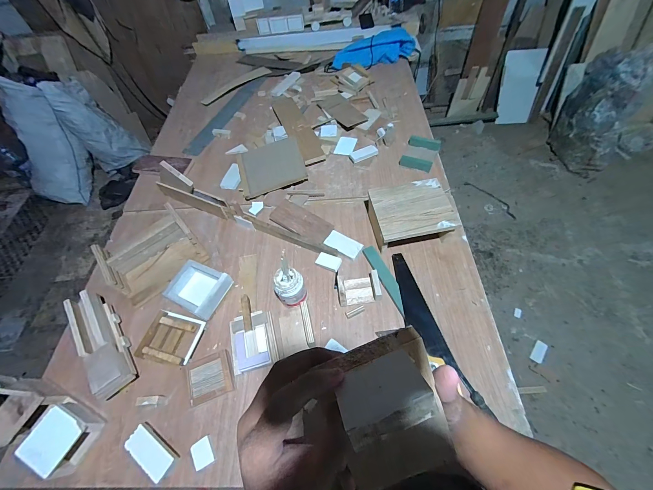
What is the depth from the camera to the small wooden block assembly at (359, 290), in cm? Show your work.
Edges: (337, 292), (380, 285)
Actual size across the view ≈ 12.5 cm
Size in pixels = √((380 - 337)² + (292 - 285)²) = 44 px
Focal length ≈ 280 px
Depth = focal length · actual size / size in pixels = 280 · 12.5 / 44 = 79.5 cm
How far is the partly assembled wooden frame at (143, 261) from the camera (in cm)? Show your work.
Edges: (105, 282), (191, 232)
Actual size across the view ≈ 31.6 cm
Size in pixels = √((191 - 105)² + (282 - 232)²) = 99 px
Depth = focal length · actual size / size in pixels = 280 · 31.6 / 99 = 89.4 cm
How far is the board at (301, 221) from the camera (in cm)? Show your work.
Edges: (275, 207), (328, 235)
Actual size across the view ≈ 20.3 cm
Size in pixels = √((328 - 275)² + (235 - 207)²) = 60 px
Depth = focal length · actual size / size in pixels = 280 · 20.3 / 60 = 94.7 cm
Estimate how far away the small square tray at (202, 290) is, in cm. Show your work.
Edges: (175, 275), (220, 303)
Actual size across the view ≈ 15.4 cm
Size in pixels = √((220 - 175)² + (303 - 275)²) = 53 px
Depth = focal length · actual size / size in pixels = 280 · 15.4 / 53 = 81.4 cm
